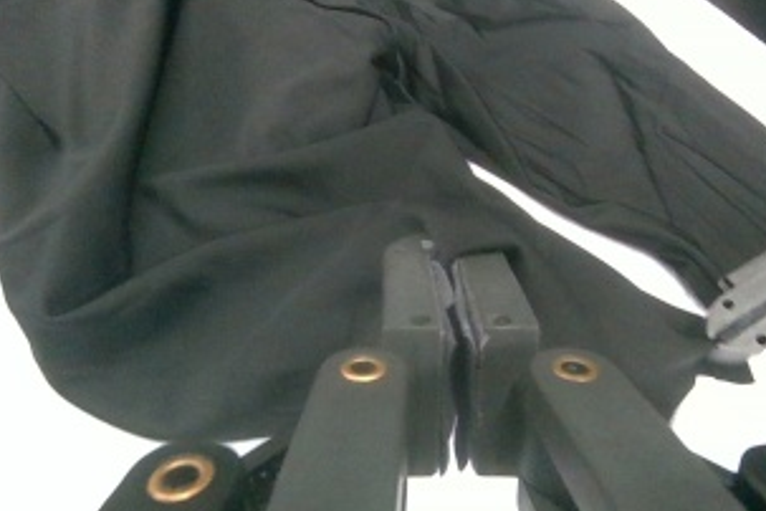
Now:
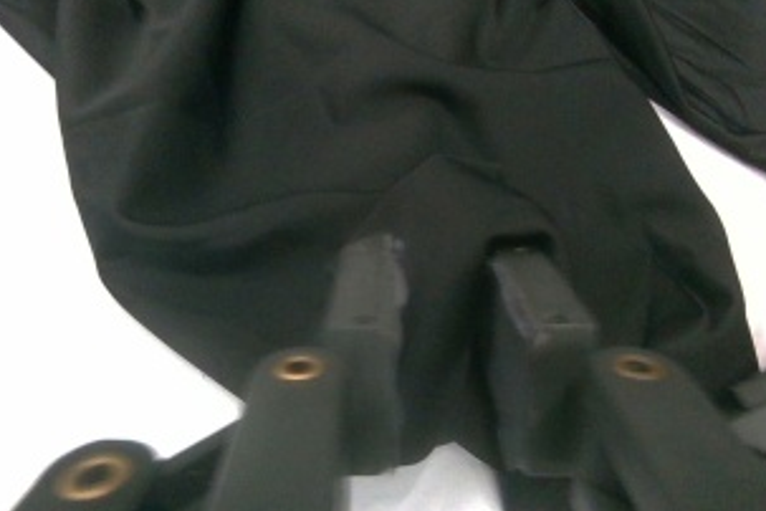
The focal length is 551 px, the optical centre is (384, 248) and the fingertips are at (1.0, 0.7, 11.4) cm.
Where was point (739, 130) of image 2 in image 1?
[577, 201]
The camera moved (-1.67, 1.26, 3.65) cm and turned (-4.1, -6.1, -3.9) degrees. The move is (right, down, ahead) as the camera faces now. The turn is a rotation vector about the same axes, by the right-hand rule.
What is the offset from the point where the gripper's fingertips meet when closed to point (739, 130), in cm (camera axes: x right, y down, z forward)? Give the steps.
Match in image 1: (577, 201)
Lens distortion: small
Corrected for the turn = (577, 201) rotated by (4.1, 6.1, 3.9) degrees = (652, 174)
Parallax in x = 652 - 739 = -87 px
Pixels from centre = 652 - 384 = 268 px
Depth = (focal length * move right - pixels from centre * move ahead) / parallax = (551 * (-1.67) - 268 * 3.65) / (-87) = (-920.17 - 978.2) / (-87) = -1898.37 / (-87) = 21.8 cm
Right of the camera ~ 14.2 cm
Down from the camera ~ -4.7 cm
From the fingertips = (right, down, depth) - fingertips = (14.2, -4.7, 21.8) - (1.0, 0.7, 11.4) = (13.2, -5.4, 10.4) cm
If I closed now, would that point be between the fingertips? no
